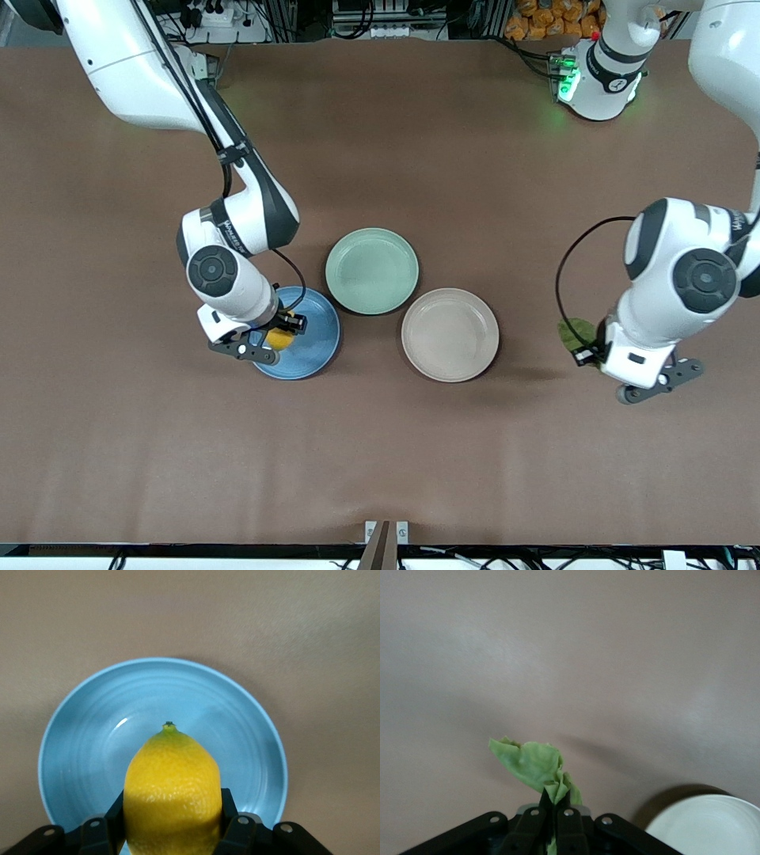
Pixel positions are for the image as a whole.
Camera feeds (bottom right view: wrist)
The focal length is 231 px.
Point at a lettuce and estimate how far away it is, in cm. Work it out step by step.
Position in the image: (531, 763)
Opposite edges: (502, 739), (579, 793)
Span in the image = √((579 − 502)² + (793 − 739)²) = 94 px
Physical span ≈ 6.5 cm
Depth = focal length × physical span / span in the image = 231 × 6.5 / 94 = 16.0 cm
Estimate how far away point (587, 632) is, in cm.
30.5
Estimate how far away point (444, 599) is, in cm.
30.4
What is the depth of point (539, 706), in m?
0.316
